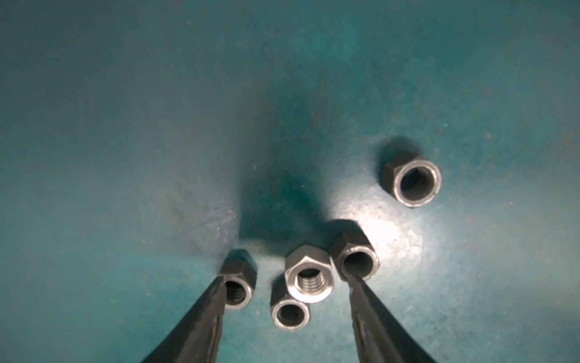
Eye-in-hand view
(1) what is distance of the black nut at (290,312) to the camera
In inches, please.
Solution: Close to 4 inches.
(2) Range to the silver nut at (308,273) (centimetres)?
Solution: It's roughly 11 centimetres from the lens.
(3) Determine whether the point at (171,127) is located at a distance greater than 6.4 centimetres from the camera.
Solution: Yes.
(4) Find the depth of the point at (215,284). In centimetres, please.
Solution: Close to 9 centimetres.
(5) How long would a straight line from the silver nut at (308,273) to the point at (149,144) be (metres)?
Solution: That's roughly 0.10 metres.
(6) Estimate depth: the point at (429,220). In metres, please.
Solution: That's 0.11 metres.
